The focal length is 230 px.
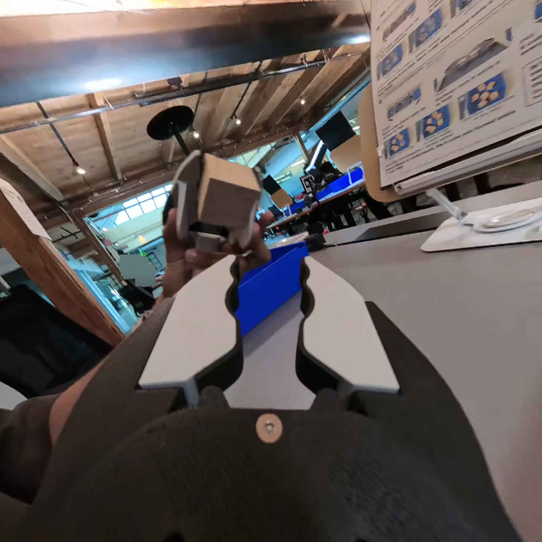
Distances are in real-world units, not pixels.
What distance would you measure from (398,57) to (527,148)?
0.266m

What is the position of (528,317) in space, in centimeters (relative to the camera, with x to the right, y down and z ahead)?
(25.9, 4.6, 22.9)

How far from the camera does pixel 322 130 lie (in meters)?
1.995

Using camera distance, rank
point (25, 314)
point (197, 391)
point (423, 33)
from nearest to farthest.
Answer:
point (197, 391) → point (423, 33) → point (25, 314)

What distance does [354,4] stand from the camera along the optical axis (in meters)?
3.215

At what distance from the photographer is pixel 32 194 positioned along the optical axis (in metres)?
4.406

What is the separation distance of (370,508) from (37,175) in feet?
17.931

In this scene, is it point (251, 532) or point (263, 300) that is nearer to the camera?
point (251, 532)

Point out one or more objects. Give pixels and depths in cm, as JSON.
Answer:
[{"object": "bin", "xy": [269, 281], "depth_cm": 53.1}, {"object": "instruction sheet", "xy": [451, 79], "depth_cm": 32.8}]

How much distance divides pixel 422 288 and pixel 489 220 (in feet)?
0.668

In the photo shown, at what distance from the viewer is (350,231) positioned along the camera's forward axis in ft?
2.813

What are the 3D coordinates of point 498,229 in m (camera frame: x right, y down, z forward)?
(0.377, -0.069, 0.376)

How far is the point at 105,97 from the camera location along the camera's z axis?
3.004m

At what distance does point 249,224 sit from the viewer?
0.203 metres

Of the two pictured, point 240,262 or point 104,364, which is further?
point 240,262

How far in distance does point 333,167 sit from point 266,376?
3181 mm

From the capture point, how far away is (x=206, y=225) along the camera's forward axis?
0.859ft

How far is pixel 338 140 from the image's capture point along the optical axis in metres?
2.011
